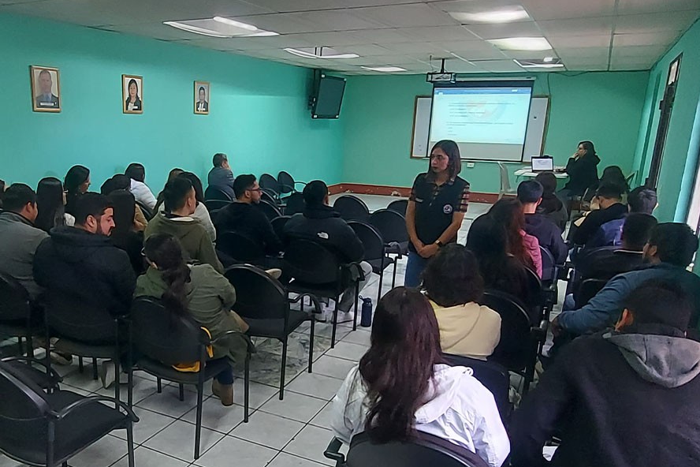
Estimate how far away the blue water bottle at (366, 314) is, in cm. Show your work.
Endpoints: (367, 297), (365, 327)
Actual size: about 24.5 cm
Size in the image = sqrt((367 - 365)^2 + (327 - 297)^2) = 30 px
Focal length: about 520 px
Distance = focal length * actual size / size in the image = 520 * 24.5 / 30 = 424.7 cm
